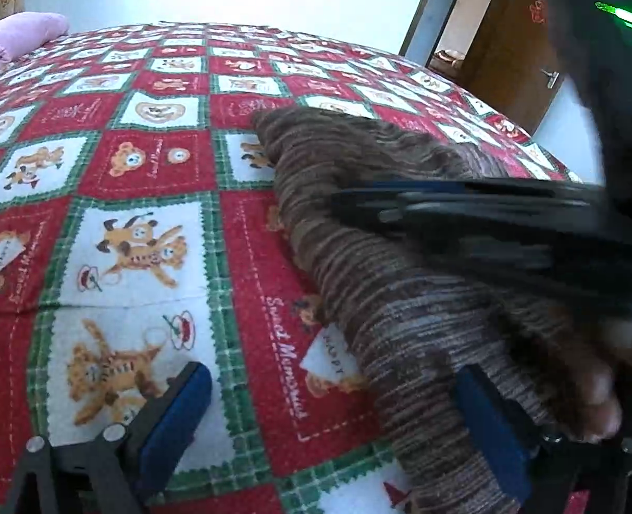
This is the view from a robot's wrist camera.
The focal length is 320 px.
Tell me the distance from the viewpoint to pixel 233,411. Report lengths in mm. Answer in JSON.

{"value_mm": 104}

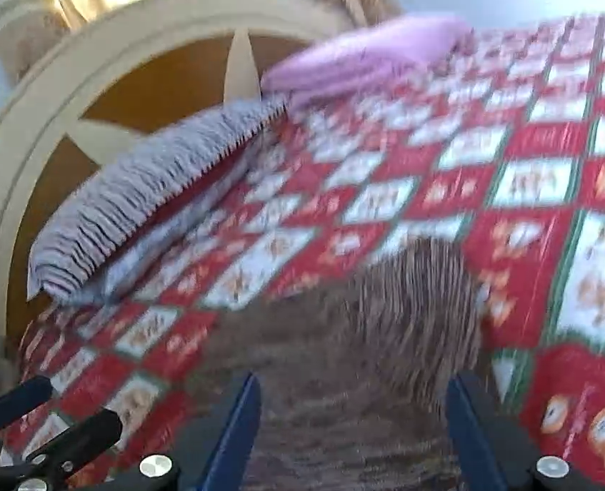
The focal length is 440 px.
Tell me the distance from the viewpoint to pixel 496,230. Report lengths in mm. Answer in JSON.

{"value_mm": 355}

